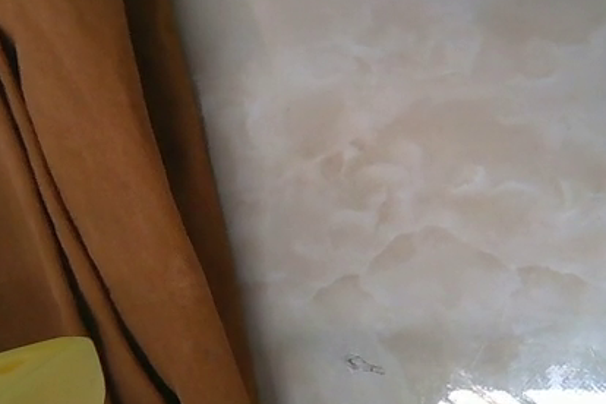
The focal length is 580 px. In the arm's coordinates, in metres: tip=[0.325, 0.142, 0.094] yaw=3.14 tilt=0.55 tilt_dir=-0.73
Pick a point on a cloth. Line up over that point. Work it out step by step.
Cloth: pixel (63, 215)
Going straight down, the gripper lands at: (494, 242)
Error right in the image ≈ -0.141 m
Error up in the image ≈ 0.002 m
Image right, in the arm's axes = (cos(yaw), sin(yaw)) = (cos(3.14), sin(3.14)) = (-1.000, 0.002)
Image up, in the arm's axes = (-sin(yaw), cos(yaw)) = (-0.002, -1.000)
Move = error right × image right + error up × image up = -0.141 × (-1.000, 0.002) + 0.002 × (-0.002, -1.000) = (0.141, -0.002) m
New position = tip + move = (0.325, 0.142) + (0.141, -0.002) = (0.466, 0.140) m
Length of the move = √(0.141² + (-0.002)²) = 0.141 m
Already lined up (within 0.02 m)? 0.141 ≥ 0.02, so no
